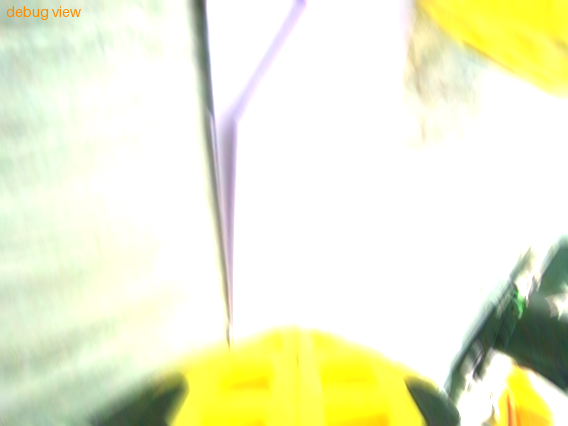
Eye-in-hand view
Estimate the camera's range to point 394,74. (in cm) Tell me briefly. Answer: Approximately 9.0 centimetres.
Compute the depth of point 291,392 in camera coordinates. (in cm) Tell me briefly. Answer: Depth: 5.9 centimetres.
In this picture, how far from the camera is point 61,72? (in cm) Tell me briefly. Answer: Roughly 4.2 centimetres from the viewpoint.
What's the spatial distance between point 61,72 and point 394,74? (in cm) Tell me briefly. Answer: About 7.6 centimetres.
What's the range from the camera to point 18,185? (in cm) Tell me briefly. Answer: I'd estimate 4.2 centimetres.
